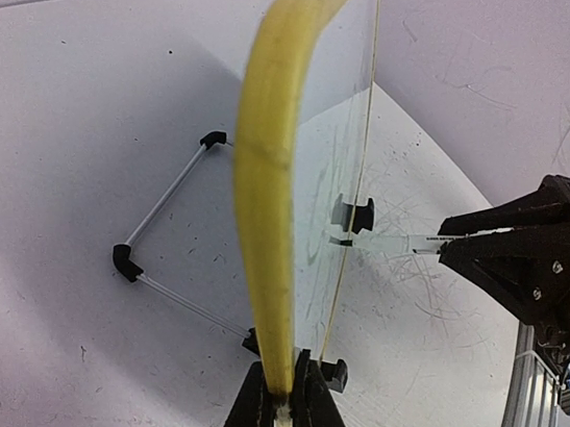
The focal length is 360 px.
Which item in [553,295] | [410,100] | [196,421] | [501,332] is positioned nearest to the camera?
[553,295]

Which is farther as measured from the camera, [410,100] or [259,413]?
[410,100]

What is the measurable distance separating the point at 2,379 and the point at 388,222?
14.46 inches

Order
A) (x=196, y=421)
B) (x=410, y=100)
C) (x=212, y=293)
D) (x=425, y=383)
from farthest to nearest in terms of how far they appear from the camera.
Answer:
(x=410, y=100) > (x=425, y=383) > (x=212, y=293) > (x=196, y=421)

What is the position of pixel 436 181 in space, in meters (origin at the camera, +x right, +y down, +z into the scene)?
(0.226, -0.046, 0.497)

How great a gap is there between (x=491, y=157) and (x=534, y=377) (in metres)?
0.385

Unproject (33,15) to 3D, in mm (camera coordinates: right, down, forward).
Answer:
(-283, -216, 283)

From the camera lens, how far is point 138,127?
279 millimetres

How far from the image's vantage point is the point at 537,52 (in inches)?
17.45

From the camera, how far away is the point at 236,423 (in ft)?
0.215

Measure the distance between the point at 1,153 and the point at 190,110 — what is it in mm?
179

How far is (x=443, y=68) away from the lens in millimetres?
550

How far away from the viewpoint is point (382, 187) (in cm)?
41.3

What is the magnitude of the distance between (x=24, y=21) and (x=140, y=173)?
0.804ft

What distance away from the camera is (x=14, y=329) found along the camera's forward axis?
15.3cm

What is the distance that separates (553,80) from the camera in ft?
1.459

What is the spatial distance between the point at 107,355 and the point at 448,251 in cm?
19.5

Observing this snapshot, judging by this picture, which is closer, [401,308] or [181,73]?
[401,308]

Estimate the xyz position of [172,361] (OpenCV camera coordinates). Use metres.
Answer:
(-0.067, 0.090, 0.194)

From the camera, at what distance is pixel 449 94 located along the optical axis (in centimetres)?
56.3

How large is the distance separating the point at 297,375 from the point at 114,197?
20.2 centimetres

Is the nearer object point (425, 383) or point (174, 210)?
point (174, 210)

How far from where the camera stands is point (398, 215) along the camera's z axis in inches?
15.60
